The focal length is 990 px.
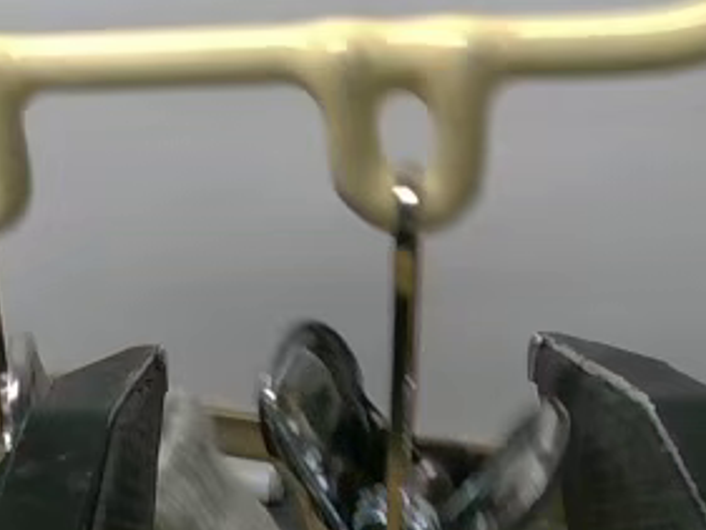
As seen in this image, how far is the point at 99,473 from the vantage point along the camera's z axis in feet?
0.236

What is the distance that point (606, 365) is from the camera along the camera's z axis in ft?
0.304

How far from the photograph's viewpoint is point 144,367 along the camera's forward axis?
9.2 centimetres

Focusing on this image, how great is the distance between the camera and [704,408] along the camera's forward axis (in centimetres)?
8.1

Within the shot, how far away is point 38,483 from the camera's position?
2.78 inches
